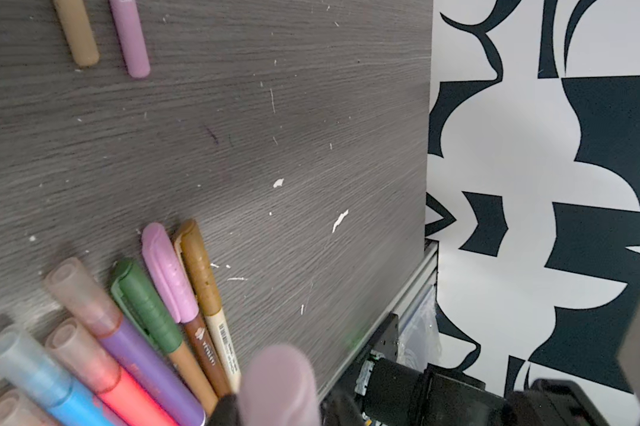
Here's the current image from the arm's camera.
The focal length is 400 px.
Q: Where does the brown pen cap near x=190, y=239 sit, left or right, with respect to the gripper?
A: Left.
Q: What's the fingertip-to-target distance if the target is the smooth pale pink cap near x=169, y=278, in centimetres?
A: 12.9 centimetres.
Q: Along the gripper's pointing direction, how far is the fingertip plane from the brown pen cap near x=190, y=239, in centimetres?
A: 12.5 centimetres.
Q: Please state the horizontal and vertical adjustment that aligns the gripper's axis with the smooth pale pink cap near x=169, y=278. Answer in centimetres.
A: Left 5.7 centimetres and down 4.4 centimetres.
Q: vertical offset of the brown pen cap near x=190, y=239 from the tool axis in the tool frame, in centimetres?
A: Down 3.2 centimetres.
